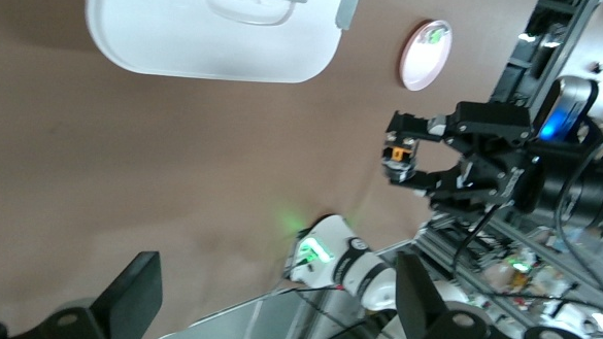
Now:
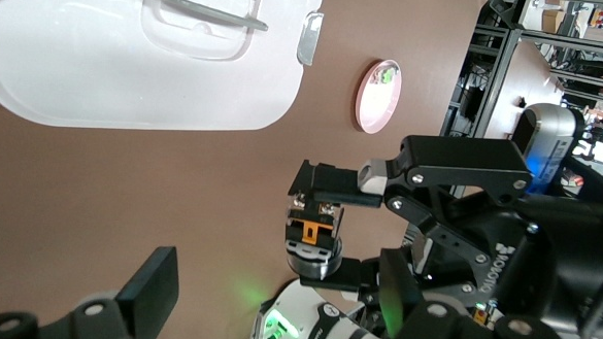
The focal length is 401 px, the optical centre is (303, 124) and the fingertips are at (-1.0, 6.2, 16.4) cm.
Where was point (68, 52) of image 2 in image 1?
[152, 19]
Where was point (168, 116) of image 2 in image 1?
[225, 69]
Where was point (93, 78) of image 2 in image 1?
[169, 39]
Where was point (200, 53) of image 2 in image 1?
[251, 19]
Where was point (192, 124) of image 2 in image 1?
[244, 76]
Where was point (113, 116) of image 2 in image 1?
[183, 68]
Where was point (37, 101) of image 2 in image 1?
[130, 55]
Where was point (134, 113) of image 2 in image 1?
[199, 66]
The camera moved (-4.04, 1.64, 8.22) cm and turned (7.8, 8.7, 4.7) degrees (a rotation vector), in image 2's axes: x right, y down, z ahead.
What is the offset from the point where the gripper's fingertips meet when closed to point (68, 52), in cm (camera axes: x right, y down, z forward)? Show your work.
In image 1: (152, 19)
Lens distortion: small
With the camera's turn undone = (152, 19) rotated by (-7.8, -8.7, -4.7) degrees = (76, 86)
Shift in y = 86 − 52 = 34 px
Pixels from centre = 86 − 124 = -38 px
Depth = (focal length × move down − pixels from centre × move ahead) / shift = (401 × 1.64 − (-38) × 8.22) / 34 = (657.64 − (-312.36)) / 34 = 970 / 34 = 28.5 cm
Right of the camera ≈ -16.9 cm
Down from the camera ≈ -5.2 cm
Offset = (right, down, depth) − fingertips = (-16.9, -5.2, 28.5) − (-1.0, 6.2, 16.4) = (-15.9, -11.4, 12.1) cm
Would the fingertips close on that exact spot? no
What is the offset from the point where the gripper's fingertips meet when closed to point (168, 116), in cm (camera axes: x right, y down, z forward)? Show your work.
In image 1: (225, 69)
Lens distortion: small
With the camera's turn undone = (225, 69) rotated by (-7.8, -8.7, -4.7) degrees = (158, 132)
Shift in y = 132 − 116 = 16 px
Pixels from centre = 132 − 124 = 8 px
Depth = (focal length × move down − pixels from centre × move ahead) / shift = (401 × 1.64 − 8 × 8.22) / 16 = (657.64 − 65.76) / 16 = 591.88 / 16 = 37.0 cm
Right of the camera = (x − centre x) × depth / focal length = (168 − 303) × 37.0 / 401 = -12.5 cm
Down from the camera = (y − centre y) × depth / focal length = (116 − 124) × 37.0 / 401 = -0.7 cm
Offset = (right, down, depth) − fingertips = (-12.5, -0.7, 37.0) − (-1.0, 6.2, 16.4) = (-11.5, -6.9, 20.6) cm
Would the fingertips close on that exact spot? no
